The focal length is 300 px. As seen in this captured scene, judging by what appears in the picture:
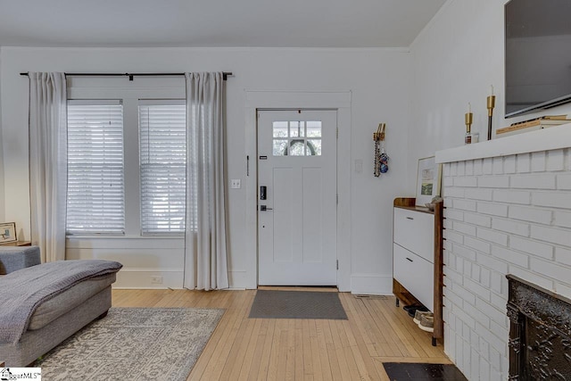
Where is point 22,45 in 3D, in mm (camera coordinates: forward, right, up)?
(3240, -2866, 1587)

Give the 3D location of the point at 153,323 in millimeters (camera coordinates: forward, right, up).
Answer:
(2529, -1128, -1132)

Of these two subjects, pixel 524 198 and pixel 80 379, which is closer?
pixel 524 198

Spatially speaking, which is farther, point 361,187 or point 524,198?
point 361,187

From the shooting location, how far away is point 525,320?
1341 millimetres

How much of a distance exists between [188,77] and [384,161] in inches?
90.8

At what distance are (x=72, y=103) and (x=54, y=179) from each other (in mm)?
865

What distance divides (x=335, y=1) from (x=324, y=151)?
4.67 ft

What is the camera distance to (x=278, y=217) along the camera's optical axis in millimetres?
3363

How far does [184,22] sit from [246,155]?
1.39 metres

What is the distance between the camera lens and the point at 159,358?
2.03 m

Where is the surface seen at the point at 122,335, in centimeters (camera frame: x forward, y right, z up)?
(232, -127, -114)

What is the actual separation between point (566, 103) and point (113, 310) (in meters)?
3.54

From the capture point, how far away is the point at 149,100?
333 centimetres

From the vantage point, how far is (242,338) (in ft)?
7.60

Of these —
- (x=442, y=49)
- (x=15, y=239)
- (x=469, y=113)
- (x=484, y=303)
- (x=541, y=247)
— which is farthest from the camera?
(x=15, y=239)

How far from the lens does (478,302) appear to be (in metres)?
1.69

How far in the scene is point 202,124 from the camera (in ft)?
10.6

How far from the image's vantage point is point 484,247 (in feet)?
5.40

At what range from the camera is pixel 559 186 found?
1.18m

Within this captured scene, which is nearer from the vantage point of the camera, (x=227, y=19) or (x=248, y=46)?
(x=227, y=19)

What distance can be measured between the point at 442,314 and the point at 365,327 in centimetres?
66

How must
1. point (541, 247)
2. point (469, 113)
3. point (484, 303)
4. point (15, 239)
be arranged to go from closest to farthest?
point (541, 247)
point (484, 303)
point (469, 113)
point (15, 239)
